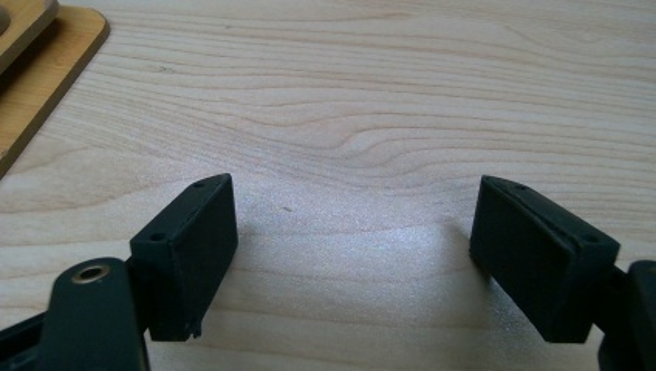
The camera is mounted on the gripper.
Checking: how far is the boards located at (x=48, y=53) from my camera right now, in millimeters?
136 millimeters
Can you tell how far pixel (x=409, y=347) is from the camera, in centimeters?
9.0 centimeters
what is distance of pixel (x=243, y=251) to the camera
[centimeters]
10.2 centimeters
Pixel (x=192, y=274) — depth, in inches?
2.6 inches
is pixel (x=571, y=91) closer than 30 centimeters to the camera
Yes
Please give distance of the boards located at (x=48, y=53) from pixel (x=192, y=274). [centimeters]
13.2 centimeters
